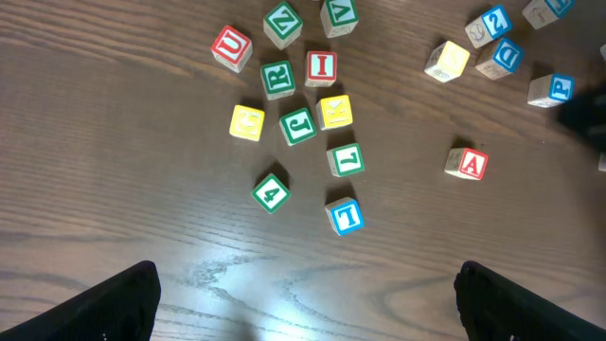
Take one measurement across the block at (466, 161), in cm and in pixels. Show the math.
Actual span ~ 3.4 cm
Opposite edges: (462, 177), (470, 148)
Span in the image = sqrt((470 - 462)**2 + (177 - 148)**2) = 30 px
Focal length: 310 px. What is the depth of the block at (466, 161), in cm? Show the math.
Depth = focal length * actual span / span in the image = 310 * 3.4 / 30 = 35.1 cm
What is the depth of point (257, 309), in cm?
34.5
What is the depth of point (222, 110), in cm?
33.4
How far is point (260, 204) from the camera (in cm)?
34.2
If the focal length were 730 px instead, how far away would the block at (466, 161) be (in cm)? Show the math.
Depth = focal length * actual span / span in the image = 730 * 3.4 / 30 = 82.7 cm
